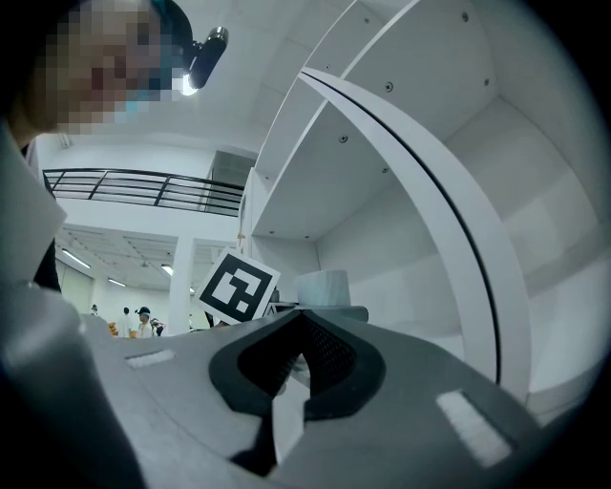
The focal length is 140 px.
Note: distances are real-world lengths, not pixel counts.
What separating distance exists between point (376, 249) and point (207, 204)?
2852 mm

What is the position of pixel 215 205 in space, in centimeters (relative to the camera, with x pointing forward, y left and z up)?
(237.7, 166.6, 69.3)

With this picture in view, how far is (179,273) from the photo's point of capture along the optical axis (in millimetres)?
1476

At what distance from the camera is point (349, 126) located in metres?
0.18

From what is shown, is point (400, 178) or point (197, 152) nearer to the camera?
point (400, 178)

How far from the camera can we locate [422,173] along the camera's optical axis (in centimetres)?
6.3

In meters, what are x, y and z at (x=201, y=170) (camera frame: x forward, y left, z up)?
(2.478, 2.186, 1.539)

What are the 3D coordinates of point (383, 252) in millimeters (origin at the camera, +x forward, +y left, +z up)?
(314, -182, -22)

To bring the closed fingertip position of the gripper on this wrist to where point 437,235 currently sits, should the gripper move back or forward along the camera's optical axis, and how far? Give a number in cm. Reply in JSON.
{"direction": "back", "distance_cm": 4.9}

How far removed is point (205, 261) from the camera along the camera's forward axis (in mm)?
2625

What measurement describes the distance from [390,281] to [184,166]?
377.2 centimetres

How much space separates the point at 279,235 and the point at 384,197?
0.32 m

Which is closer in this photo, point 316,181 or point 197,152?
point 316,181

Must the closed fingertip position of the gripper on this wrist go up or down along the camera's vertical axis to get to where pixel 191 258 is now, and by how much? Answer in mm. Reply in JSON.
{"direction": "down", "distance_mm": 150}

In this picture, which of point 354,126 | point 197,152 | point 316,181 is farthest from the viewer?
point 197,152

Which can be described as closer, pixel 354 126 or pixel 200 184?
pixel 354 126

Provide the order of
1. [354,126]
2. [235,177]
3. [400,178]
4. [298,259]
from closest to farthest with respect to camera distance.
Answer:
1. [400,178]
2. [354,126]
3. [298,259]
4. [235,177]

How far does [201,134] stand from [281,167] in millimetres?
3647

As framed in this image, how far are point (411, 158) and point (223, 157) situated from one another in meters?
4.36

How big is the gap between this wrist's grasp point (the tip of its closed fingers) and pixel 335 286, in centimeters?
8.4

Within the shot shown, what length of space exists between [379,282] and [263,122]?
4043 mm

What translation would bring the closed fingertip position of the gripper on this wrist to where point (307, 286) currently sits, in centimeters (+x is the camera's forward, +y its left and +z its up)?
(7.6, -1.0, -0.2)

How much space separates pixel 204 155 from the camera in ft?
8.69

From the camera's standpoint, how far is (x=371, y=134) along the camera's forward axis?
0.09 m

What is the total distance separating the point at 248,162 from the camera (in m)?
3.45

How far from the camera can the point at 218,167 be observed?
3.23 m

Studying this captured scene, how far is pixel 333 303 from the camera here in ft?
0.56
